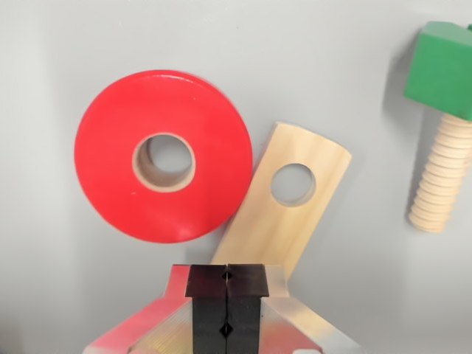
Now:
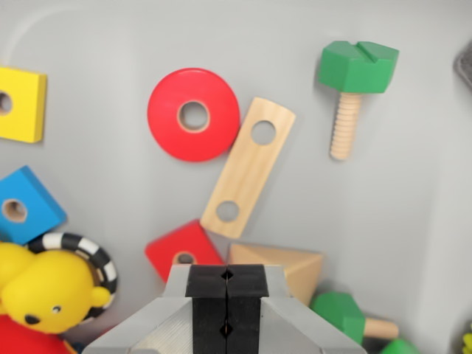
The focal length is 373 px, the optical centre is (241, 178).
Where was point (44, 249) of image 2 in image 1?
out of view
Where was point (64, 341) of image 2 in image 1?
out of view
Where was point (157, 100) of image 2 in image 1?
[92, 131]
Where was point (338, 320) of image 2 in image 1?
out of view
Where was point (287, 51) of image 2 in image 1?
[342, 41]
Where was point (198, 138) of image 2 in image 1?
[174, 200]
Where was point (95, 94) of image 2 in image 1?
out of view
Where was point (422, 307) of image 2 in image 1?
out of view
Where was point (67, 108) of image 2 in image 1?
out of view
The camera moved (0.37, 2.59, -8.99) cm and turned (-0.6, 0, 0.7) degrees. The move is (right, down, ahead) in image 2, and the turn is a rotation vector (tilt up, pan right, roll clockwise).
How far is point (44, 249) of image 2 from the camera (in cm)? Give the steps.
Same point in image 1: out of view, so can't triangulate
Depth ≈ 21.0 cm
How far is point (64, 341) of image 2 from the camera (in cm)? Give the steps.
Same point in image 1: out of view, so can't triangulate
Depth ≈ 22.6 cm
